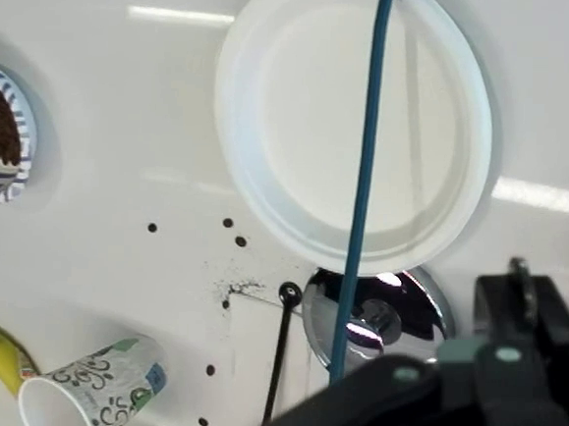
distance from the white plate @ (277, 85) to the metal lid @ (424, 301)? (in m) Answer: 0.198 m
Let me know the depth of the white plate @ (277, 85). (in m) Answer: 0.560 m
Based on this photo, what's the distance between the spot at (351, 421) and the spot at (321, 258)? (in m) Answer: 0.451 m
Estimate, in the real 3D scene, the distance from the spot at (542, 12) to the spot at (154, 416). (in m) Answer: 0.556 m
